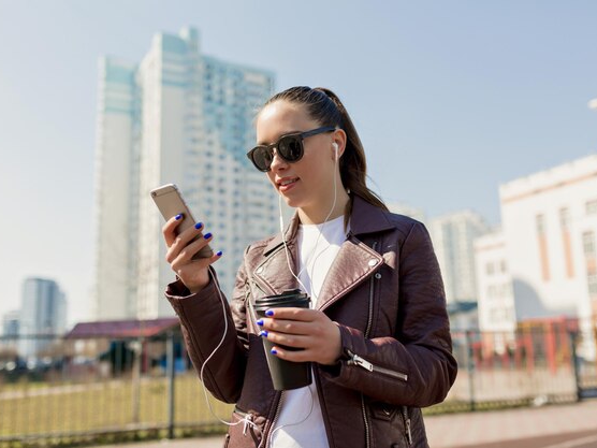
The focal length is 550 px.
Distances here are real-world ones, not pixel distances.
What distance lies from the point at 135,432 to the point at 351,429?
853 centimetres

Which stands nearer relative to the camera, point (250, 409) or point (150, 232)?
point (250, 409)

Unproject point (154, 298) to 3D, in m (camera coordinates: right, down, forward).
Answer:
(-19.35, 9.93, 73.92)

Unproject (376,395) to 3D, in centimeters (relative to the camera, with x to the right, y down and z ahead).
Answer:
(20, 43, 138)

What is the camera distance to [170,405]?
911 cm

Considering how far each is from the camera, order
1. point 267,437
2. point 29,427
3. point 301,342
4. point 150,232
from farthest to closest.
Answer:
point 150,232
point 29,427
point 267,437
point 301,342

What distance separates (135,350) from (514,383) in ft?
34.6

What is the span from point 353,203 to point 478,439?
7989 millimetres

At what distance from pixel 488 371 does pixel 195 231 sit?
54.3 feet

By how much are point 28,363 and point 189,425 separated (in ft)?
10.3

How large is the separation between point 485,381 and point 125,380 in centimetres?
1070

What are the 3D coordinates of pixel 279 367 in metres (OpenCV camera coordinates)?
(-0.05, 0.35, 1.35)

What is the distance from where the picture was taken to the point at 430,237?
164 cm

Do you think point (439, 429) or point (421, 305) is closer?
point (421, 305)

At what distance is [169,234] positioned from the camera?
58.8 inches

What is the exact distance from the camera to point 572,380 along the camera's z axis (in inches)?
582

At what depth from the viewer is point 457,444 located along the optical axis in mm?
8106

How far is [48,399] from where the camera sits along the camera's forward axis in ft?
32.6

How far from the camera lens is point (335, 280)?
1564 millimetres

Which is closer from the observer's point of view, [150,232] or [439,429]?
[439,429]

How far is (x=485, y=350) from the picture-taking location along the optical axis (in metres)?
16.1

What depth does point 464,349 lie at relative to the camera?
13.5 metres

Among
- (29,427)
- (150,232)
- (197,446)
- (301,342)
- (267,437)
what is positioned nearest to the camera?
(301,342)
